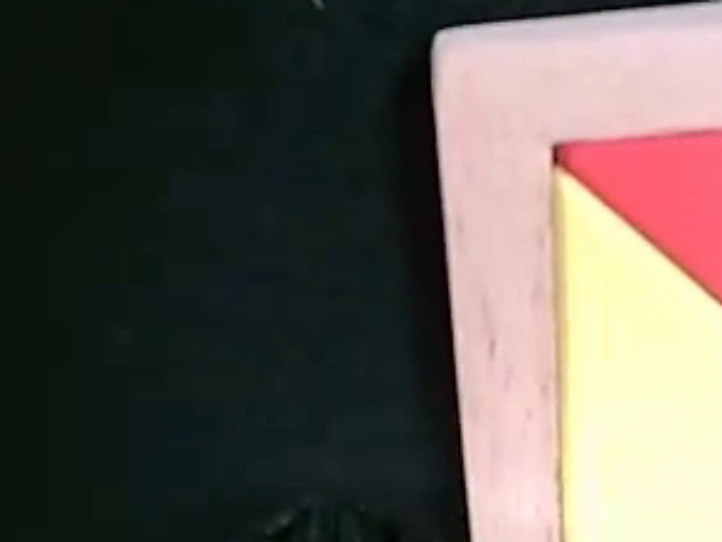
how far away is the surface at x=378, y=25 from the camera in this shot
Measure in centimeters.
10.6 cm
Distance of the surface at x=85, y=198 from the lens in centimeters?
11.7 cm
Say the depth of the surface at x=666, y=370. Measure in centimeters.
11.2 cm
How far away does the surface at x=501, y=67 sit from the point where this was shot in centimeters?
10.1 cm
